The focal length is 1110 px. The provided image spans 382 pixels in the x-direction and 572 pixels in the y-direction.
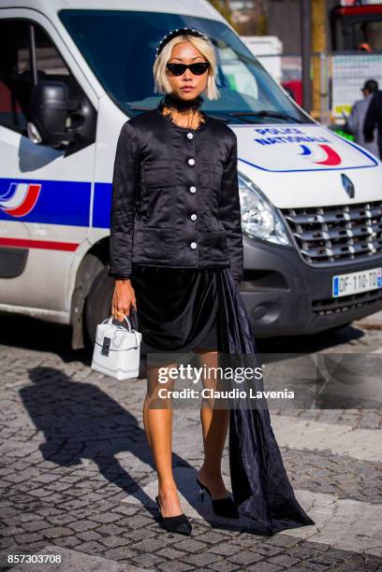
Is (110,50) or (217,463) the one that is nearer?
(217,463)

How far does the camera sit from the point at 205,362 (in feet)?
13.9

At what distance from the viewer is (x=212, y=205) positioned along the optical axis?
411 centimetres

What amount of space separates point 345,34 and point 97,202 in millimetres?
12636

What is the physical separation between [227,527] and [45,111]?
3.05m

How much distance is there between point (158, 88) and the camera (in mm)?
4090

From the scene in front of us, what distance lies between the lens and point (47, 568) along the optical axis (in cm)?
385

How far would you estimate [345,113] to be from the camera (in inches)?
573

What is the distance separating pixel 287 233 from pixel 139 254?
2310 millimetres

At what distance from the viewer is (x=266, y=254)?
242 inches

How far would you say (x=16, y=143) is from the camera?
6.88 m

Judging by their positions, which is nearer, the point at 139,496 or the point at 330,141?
the point at 139,496

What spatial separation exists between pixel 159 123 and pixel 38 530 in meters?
1.61

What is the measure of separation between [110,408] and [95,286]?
908 mm

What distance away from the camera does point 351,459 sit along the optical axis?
16.5 ft

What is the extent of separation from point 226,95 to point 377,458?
3.02 metres

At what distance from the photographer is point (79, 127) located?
657cm

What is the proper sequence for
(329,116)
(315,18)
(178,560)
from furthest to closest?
(315,18) > (329,116) > (178,560)

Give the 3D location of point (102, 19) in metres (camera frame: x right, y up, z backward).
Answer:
(-0.56, 1.70, -7.04)

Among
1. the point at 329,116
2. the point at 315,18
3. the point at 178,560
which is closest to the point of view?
the point at 178,560

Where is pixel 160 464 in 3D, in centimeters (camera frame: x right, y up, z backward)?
(-11, -67, -414)

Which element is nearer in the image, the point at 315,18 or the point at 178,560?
the point at 178,560

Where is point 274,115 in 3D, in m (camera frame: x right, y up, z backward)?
(0.55, 1.12, -7.24)
